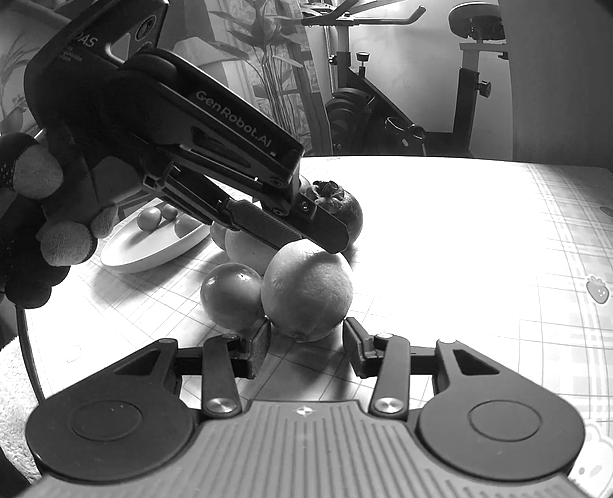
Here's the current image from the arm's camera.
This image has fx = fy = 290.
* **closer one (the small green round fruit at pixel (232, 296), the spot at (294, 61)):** the small green round fruit at pixel (232, 296)
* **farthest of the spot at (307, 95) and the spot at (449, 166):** the spot at (307, 95)
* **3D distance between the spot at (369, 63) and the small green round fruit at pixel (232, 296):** 1458mm
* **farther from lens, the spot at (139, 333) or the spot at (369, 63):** the spot at (369, 63)
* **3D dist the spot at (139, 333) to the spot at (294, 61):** 1128mm
